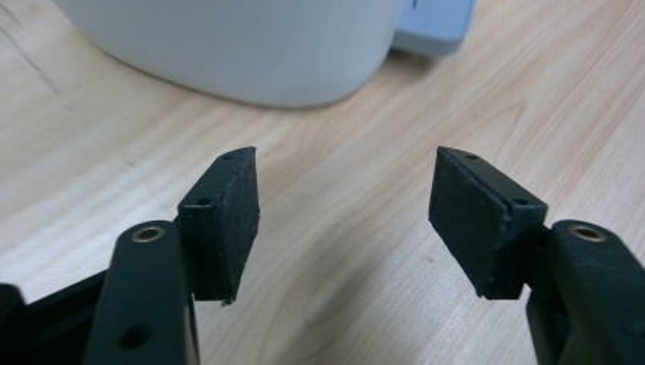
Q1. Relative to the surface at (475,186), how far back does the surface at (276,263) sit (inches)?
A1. Roughly 2.2 in

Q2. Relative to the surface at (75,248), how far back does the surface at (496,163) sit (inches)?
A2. Roughly 1.1 in

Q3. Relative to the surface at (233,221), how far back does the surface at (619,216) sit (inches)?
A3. Roughly 2.6 in

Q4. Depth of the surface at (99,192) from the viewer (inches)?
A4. Roughly 5.5 in

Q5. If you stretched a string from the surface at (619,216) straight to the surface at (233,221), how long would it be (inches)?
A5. Roughly 6.7 in

